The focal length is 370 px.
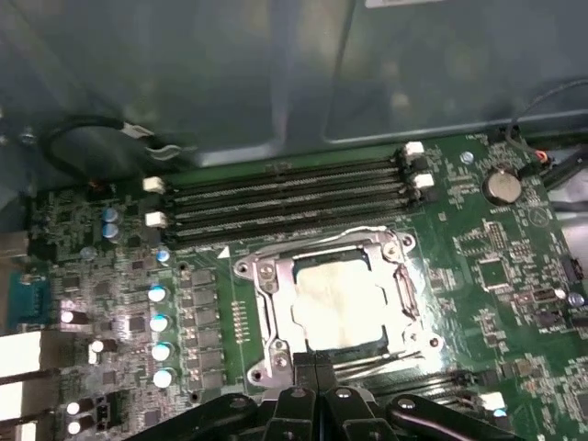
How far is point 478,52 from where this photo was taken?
16.1 centimetres

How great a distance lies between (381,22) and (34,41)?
0.121 metres

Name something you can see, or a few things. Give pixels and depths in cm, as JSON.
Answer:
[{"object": "cpu cover", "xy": [276, 294], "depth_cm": 19.1}, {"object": "green motherboard", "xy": [514, 266], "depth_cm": 20.8}]

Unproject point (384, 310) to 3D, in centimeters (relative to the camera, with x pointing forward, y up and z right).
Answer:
(18.9, -4.5, 4.8)

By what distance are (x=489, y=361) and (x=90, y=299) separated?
214 millimetres

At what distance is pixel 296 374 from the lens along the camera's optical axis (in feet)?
0.443

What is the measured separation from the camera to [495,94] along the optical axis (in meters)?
0.196

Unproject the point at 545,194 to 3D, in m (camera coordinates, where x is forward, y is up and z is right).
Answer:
(0.223, 0.019, 0.156)

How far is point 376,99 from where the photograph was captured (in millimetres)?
183

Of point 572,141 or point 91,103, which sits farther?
point 572,141

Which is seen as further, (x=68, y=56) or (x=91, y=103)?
(x=91, y=103)

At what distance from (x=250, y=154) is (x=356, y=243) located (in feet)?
0.265

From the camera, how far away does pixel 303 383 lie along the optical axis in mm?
126

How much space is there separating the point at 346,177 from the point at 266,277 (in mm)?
76

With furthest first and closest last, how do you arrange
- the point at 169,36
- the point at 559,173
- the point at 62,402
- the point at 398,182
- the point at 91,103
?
the point at 559,173
the point at 398,182
the point at 62,402
the point at 91,103
the point at 169,36

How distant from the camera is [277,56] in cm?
14.5

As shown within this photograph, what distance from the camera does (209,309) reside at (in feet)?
0.616

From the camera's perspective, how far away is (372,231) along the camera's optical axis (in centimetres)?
20.6
